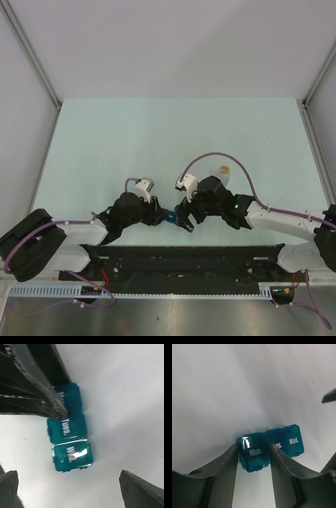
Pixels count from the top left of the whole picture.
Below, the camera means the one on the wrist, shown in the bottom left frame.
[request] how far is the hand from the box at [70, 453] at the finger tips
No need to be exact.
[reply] approx. 2 in
